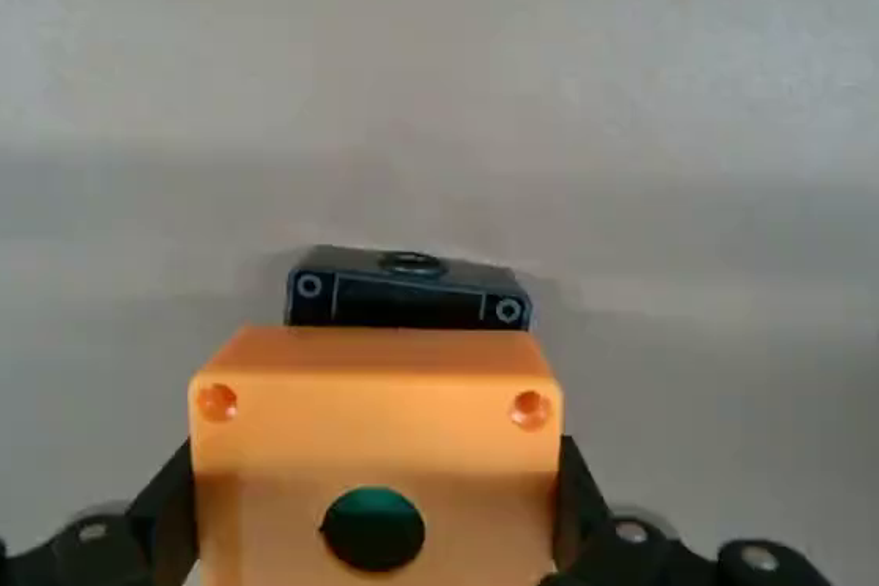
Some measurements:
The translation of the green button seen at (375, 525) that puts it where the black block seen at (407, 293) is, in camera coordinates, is 6 mm right, 46 mm up and 45 mm forward.
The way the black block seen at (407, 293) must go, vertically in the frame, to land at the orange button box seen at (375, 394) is down.
